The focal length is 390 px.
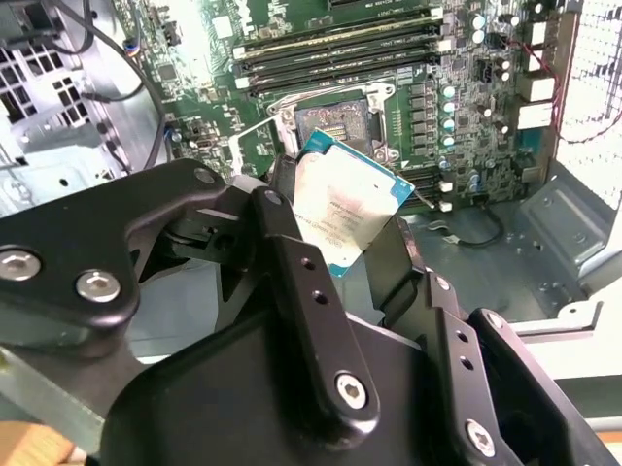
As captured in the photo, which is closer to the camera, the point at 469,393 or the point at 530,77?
the point at 469,393

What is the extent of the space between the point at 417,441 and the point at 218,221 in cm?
7.1

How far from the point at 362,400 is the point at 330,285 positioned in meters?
0.029

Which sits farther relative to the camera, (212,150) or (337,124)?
(212,150)

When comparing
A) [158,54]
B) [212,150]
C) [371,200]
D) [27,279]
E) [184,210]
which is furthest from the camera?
[212,150]

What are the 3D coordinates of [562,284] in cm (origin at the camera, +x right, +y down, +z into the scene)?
(16.1, 3.5, 24.4)

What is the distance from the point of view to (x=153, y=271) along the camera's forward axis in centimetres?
10.0

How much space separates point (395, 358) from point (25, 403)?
70 millimetres

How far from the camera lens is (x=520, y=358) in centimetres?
10.1

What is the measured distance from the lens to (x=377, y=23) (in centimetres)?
27.4

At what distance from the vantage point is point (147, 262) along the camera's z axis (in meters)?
0.100

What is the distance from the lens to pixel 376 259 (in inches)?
6.02

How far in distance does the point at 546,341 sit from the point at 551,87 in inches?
6.85

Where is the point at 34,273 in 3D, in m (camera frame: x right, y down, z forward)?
(-0.045, 0.007, 0.062)

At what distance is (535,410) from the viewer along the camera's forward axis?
9.0 cm

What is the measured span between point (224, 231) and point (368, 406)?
0.206 feet

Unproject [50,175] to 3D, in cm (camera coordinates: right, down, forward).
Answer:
(-18.0, -3.8, 26.5)

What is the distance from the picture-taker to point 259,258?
0.317 feet

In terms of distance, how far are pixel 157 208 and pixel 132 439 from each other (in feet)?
0.171

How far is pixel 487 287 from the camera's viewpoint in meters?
0.271

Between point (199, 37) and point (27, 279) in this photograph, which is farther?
point (199, 37)

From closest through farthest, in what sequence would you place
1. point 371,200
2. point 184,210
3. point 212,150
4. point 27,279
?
1. point 27,279
2. point 184,210
3. point 371,200
4. point 212,150

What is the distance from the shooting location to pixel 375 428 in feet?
0.222
